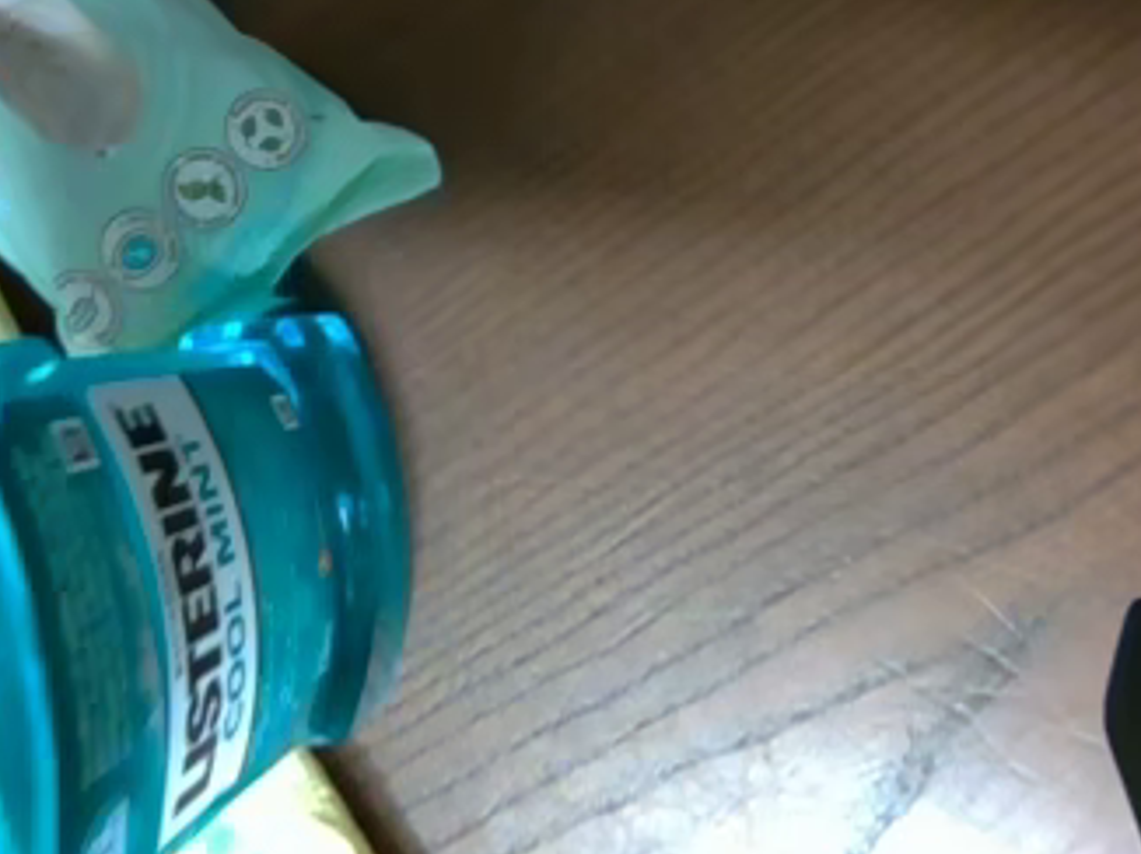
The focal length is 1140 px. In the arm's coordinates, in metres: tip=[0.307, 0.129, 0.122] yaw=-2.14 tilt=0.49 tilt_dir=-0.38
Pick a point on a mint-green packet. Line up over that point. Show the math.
Mint-green packet: at (152, 215)
Where the gripper would land: (573, 533)
Error right in the image ≈ -0.075 m
Error up in the image ≈ 0.059 m
Image right, in the arm's axes = (cos(yaw), sin(yaw)) = (cos(-2.14), sin(-2.14)) = (-0.539, -0.842)
Image up, in the arm's axes = (-sin(yaw), cos(yaw)) = (0.842, -0.539)
Move = error right × image right + error up × image up = -0.075 × (-0.539, -0.842) + 0.059 × (0.842, -0.539) = (0.090, 0.031) m
Goal = tip + move = (0.307, 0.129) + (0.090, 0.031) = (0.397, 0.160) m
Distance to move = √(0.090² + 0.031²) = 0.095 m
Lined up already (within 0.02 m)? 0.095 ≥ 0.02, so no
